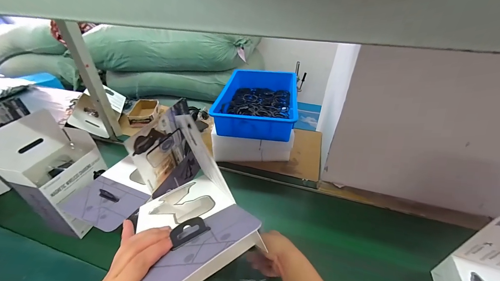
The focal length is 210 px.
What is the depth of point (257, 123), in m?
0.765
